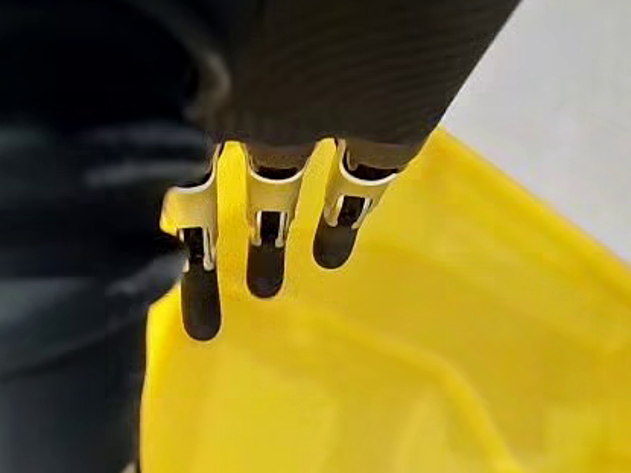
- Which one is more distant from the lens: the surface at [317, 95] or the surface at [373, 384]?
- The surface at [373, 384]
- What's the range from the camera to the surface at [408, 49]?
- Approx. 2.7 inches
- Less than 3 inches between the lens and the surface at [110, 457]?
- Yes
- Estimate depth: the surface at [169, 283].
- Approx. 2.3 inches
